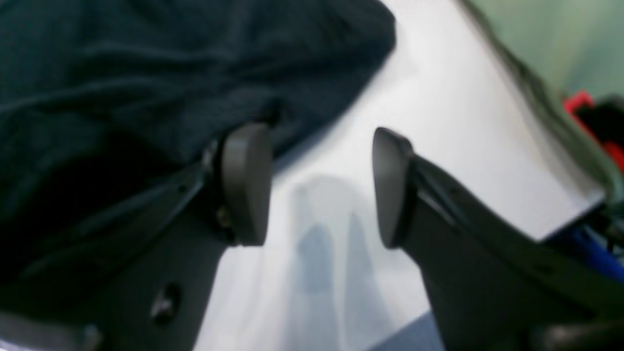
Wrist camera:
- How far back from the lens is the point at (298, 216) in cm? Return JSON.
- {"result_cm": 13.3}
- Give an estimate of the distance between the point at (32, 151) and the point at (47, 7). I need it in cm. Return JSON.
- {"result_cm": 8.5}
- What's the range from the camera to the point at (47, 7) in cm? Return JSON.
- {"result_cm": 14.6}
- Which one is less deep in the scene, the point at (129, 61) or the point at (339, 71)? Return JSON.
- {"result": "point at (129, 61)"}
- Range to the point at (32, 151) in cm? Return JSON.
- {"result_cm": 11.7}
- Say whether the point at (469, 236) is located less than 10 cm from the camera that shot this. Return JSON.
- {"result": true}
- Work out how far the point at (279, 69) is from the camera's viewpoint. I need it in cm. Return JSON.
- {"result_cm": 15.6}
